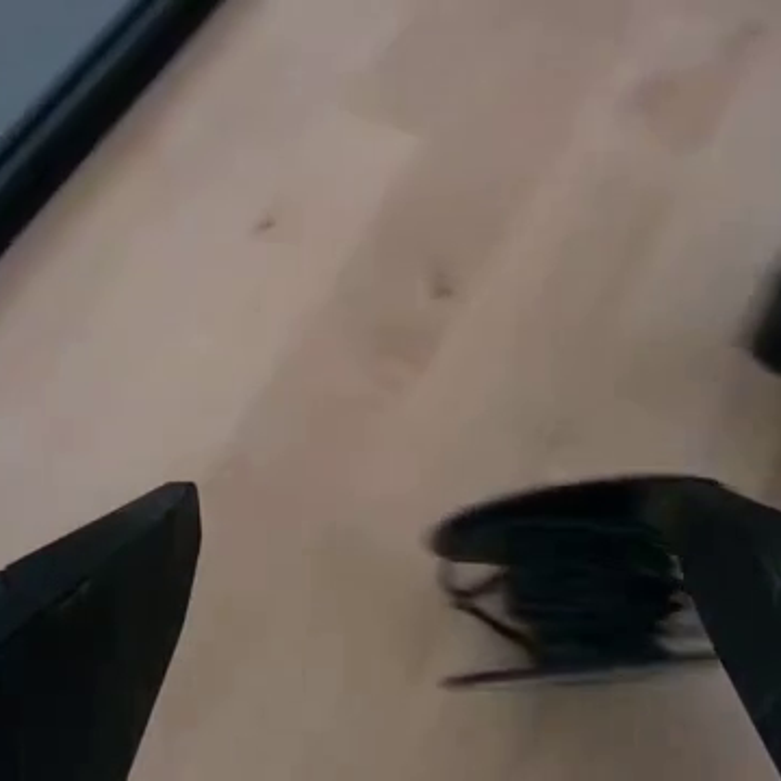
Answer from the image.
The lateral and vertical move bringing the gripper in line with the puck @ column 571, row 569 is 0.04 m right and 0.05 m down.
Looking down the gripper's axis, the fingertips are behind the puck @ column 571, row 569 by 0.06 m.
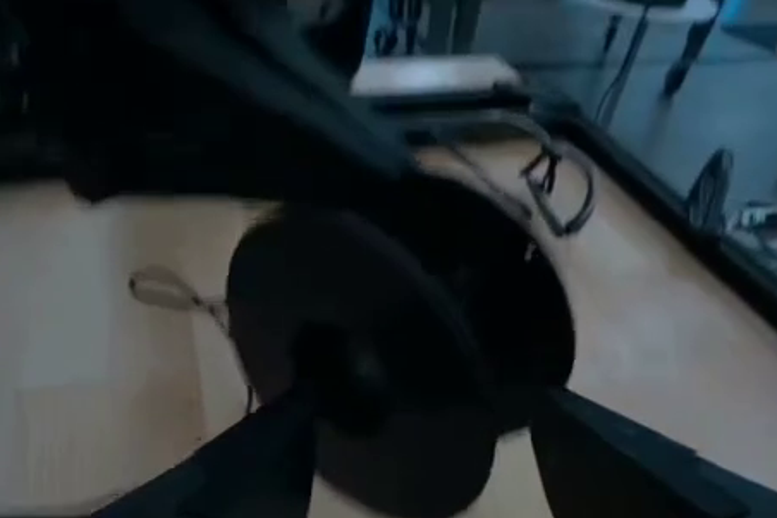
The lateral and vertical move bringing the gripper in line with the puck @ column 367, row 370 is 0.01 m left and 0.00 m up.
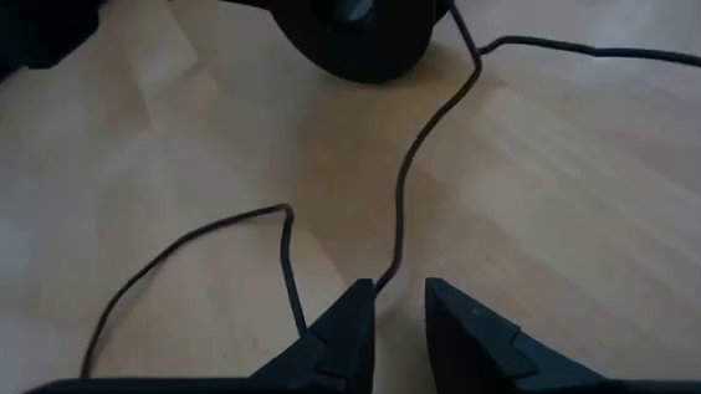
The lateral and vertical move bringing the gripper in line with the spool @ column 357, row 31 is 0.01 m left and 0.07 m up.
